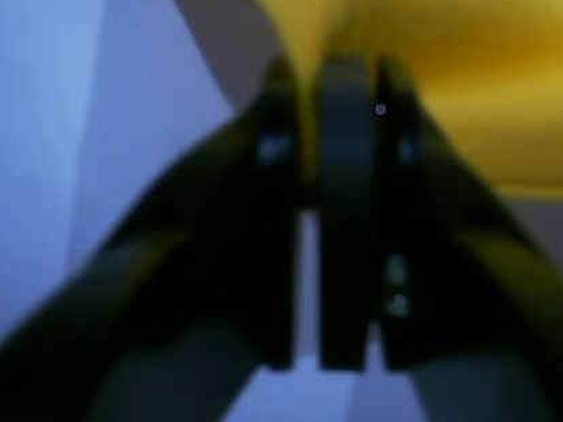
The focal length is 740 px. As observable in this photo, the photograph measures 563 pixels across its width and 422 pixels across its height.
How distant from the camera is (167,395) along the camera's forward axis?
3.13 inches

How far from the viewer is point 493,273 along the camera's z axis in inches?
2.88

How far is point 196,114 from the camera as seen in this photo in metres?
0.212

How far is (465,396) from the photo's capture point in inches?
3.28

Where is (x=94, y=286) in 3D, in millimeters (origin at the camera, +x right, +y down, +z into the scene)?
(-18, 7, 75)

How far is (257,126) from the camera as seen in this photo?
10.4 cm

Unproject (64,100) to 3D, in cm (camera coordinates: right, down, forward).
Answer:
(-6.1, -3.2, 21.4)

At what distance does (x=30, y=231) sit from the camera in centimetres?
20.8

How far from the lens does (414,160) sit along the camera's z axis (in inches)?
3.77

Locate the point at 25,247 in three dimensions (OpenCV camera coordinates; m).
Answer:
(-0.069, 0.009, 0.207)

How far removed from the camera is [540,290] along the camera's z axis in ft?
0.234

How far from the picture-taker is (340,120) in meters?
0.101
